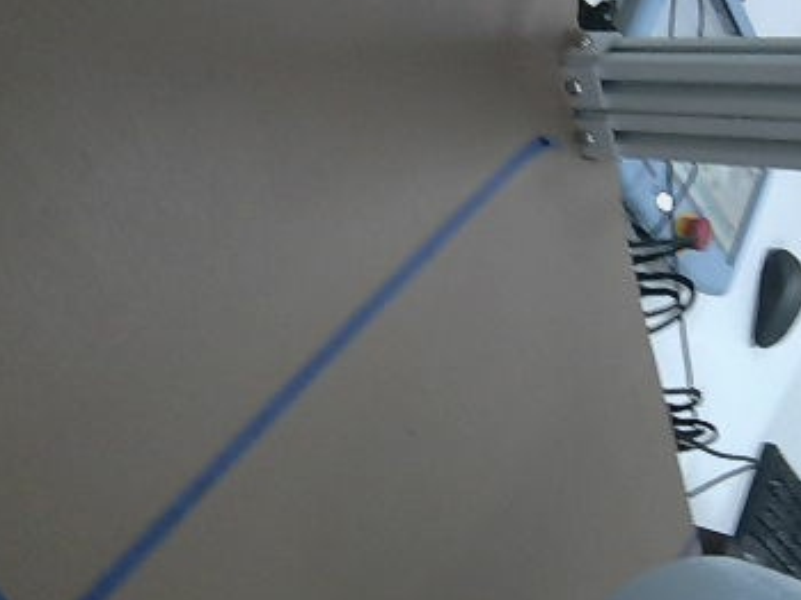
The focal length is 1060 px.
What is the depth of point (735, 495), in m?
1.17
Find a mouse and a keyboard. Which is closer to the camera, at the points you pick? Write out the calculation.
Mouse: at (781, 275), depth ≈ 111.8 cm
Keyboard: at (792, 537), depth ≈ 128.9 cm
Comparison: 111.8 < 128.9
Closer to the camera: mouse
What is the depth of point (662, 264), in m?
0.83
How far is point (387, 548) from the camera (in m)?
0.52
